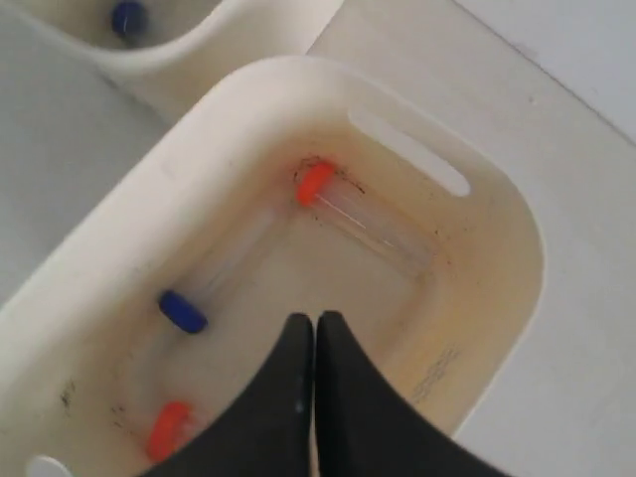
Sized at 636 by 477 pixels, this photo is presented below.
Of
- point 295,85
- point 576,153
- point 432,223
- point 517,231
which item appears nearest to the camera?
point 517,231

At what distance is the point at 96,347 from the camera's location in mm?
328

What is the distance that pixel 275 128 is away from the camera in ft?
0.988

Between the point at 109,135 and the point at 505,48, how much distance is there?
1.046 ft

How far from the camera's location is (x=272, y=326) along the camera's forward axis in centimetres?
34.2

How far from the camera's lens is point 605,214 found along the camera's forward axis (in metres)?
0.356

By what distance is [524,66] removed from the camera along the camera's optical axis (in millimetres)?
381

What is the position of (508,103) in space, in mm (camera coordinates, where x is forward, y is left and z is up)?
(374, -146, 86)

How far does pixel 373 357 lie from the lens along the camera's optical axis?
1.092ft

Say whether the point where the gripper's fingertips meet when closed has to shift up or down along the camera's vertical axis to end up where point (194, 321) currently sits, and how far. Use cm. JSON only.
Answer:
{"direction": "down", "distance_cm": 3.8}

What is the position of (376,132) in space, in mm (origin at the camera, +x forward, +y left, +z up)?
(271, -33, 47)

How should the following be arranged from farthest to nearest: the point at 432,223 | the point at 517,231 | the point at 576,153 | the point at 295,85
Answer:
the point at 576,153
the point at 432,223
the point at 295,85
the point at 517,231

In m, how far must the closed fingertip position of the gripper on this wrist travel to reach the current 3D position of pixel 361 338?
0.225

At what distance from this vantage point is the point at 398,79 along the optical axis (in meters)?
0.385

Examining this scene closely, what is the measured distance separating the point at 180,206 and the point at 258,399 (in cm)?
22.0

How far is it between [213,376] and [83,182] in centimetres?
18.1

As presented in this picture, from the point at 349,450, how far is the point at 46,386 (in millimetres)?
276

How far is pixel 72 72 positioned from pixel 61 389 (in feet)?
0.847

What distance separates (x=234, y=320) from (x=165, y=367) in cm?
5.5

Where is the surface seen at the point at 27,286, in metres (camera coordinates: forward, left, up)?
(0.237, 0.139, -0.033)

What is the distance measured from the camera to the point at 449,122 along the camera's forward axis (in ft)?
1.222

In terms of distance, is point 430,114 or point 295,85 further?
point 430,114

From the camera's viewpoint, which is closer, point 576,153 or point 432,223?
point 432,223

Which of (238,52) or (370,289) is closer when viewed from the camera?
(238,52)

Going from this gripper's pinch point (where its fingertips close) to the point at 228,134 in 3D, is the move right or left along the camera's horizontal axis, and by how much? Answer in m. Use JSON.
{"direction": "left", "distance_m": 0.048}

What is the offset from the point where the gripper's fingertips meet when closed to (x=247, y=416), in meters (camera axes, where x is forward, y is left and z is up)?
(-0.047, 0.010, 0.002)

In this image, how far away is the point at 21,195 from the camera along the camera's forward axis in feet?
1.259
